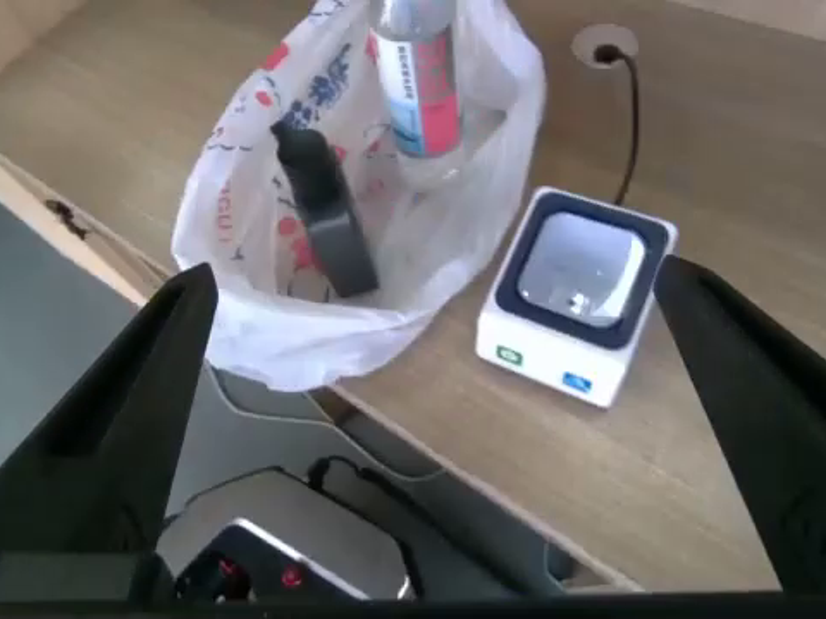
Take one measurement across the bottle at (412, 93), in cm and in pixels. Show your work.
Actual size ≈ 5.0 cm
Edges: (384, 95), (456, 90)
Size in pixels = √((456 - 384)² + (95 - 90)²) = 72 px
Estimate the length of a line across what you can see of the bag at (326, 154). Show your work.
Actual size ≈ 20.0 cm
Edges: (247, 82), (467, 282)
Size in pixels = √((467 - 247)² + (282 - 82)²) = 297 px
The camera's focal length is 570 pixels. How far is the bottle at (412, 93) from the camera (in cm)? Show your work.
Distance from the camera = focal length × actual size / size in pixels = 570 × 5.0 / 72 = 39.6 cm
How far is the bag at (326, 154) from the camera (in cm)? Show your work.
Distance from the camera = focal length × actual size / size in pixels = 570 × 20.0 / 297 = 38.4 cm
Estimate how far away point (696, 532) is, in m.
0.333
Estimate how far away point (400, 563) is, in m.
0.793
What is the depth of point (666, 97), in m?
0.489
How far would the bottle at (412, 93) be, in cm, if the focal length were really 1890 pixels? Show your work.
Distance from the camera = focal length × actual size / size in pixels = 1890 × 5.0 / 72 = 131.2 cm
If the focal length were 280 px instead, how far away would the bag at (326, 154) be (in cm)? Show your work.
Distance from the camera = focal length × actual size / size in pixels = 280 × 20.0 / 297 = 18.9 cm
